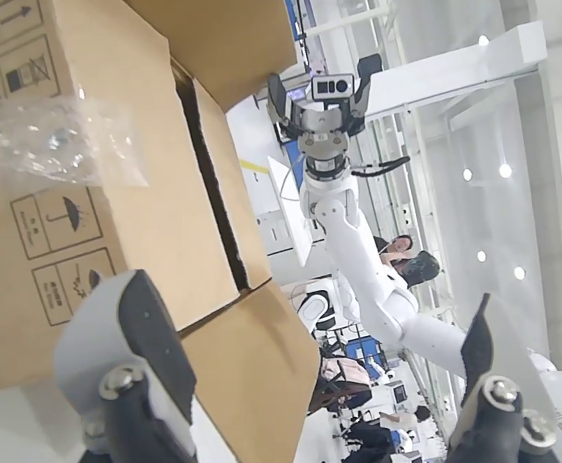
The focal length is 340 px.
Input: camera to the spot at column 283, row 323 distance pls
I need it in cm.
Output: 38.2
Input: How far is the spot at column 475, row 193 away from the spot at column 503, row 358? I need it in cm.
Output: 758.1
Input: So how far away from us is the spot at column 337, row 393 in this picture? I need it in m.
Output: 2.687
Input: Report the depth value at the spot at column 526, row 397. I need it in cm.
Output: 7.1
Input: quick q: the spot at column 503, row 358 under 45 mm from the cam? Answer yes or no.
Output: No
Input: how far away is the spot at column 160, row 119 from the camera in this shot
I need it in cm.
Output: 26.1
